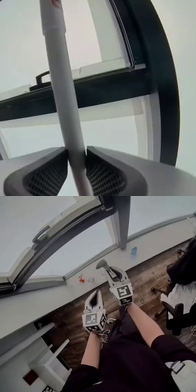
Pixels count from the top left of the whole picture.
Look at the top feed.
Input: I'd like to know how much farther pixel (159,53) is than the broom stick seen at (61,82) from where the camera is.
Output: 198 mm
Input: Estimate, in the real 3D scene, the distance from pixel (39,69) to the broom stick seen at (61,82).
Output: 429 mm
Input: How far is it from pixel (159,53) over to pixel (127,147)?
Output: 386 mm
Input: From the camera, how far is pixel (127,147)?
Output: 444 mm
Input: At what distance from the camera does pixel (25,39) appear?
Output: 411 mm
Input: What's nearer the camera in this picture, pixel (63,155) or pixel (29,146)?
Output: pixel (63,155)
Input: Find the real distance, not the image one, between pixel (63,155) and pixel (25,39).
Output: 580 mm
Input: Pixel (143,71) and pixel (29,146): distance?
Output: 641 mm
